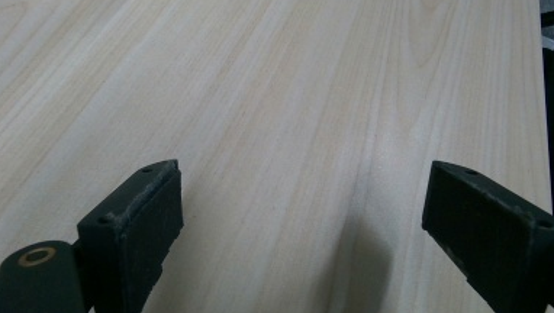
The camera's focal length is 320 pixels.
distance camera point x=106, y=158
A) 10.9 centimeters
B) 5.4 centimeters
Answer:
A) 10.9 centimeters
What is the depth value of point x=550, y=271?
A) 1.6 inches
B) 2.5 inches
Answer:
B) 2.5 inches
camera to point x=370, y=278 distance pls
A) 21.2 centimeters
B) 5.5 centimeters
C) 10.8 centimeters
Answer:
C) 10.8 centimeters
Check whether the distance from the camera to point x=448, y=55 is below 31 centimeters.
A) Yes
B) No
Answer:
A) Yes
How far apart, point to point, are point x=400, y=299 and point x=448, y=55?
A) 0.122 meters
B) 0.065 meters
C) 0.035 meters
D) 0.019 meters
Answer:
A) 0.122 meters
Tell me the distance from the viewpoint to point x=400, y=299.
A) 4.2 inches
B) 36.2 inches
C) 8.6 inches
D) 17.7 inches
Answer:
A) 4.2 inches
